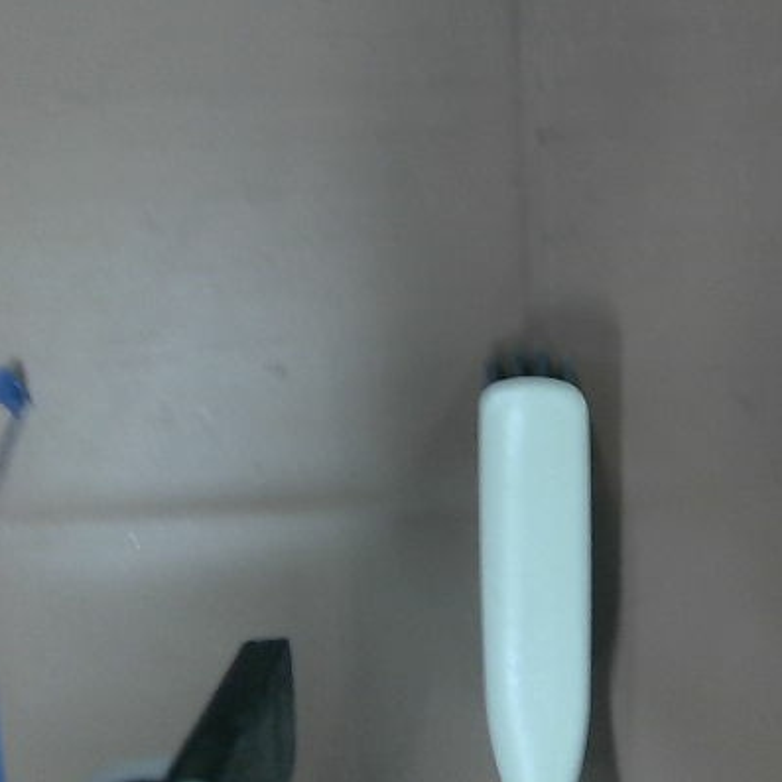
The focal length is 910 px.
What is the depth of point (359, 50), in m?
0.387
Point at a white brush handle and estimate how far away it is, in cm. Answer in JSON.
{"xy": [534, 418], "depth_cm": 34.0}
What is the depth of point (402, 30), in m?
0.387
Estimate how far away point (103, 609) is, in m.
0.400
